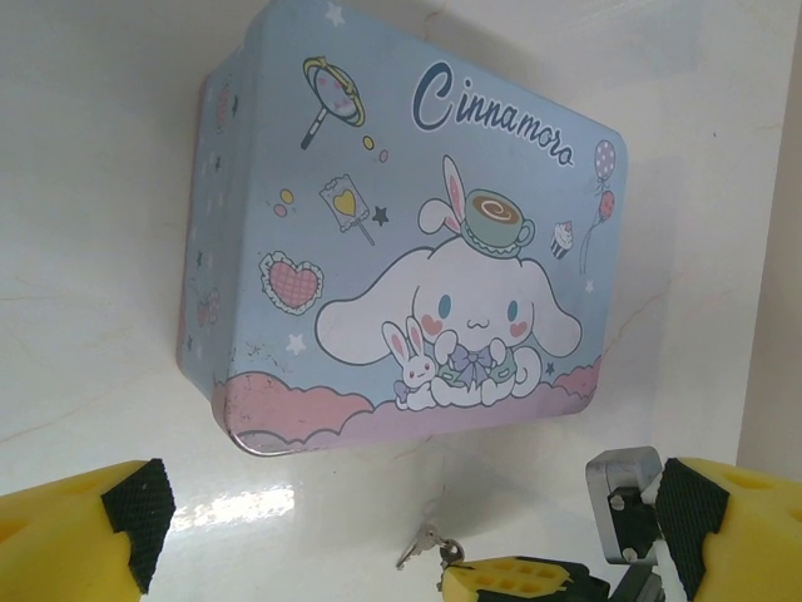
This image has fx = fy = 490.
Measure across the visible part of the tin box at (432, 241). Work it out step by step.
Physical size ≈ 18.4 cm
Opposite edges: (189, 218), (616, 260)
Size in the image = sqrt((616 - 189)^2 + (260 - 218)^2) = 429 px
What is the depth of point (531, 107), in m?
0.18
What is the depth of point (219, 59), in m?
0.19
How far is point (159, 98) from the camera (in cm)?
17.9
